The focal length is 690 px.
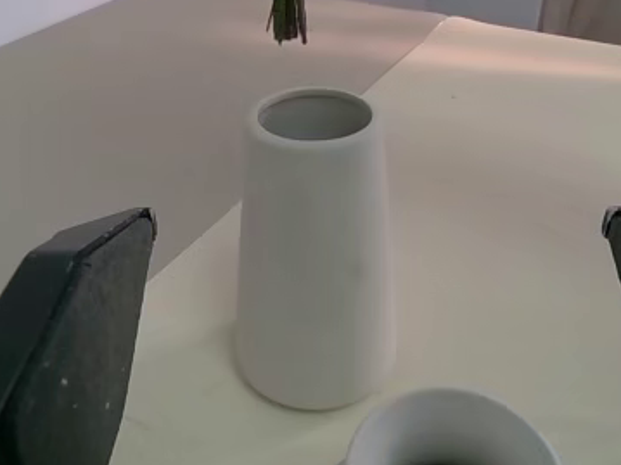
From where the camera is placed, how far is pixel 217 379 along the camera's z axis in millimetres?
332

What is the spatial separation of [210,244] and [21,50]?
410 mm

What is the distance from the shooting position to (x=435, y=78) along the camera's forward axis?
628mm

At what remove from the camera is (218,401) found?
322 millimetres

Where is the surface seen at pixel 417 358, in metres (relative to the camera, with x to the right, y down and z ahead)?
(0.053, 0.062, 0.340)

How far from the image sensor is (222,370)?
33.5cm

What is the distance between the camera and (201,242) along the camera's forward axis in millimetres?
413

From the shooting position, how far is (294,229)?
26.8 centimetres

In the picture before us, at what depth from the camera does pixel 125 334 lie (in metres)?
0.089

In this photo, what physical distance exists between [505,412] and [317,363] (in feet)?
0.487

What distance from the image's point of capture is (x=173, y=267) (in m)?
0.394

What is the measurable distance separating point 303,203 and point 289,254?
0.024m

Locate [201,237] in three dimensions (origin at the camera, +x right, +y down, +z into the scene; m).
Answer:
(-0.066, 0.003, 0.418)

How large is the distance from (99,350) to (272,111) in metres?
0.203

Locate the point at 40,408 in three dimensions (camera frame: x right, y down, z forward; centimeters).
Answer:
(-2.5, 1.6, 6.5)

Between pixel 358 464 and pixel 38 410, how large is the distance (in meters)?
0.095

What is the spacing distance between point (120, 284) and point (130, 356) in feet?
0.036

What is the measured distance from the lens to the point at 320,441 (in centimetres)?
30.4
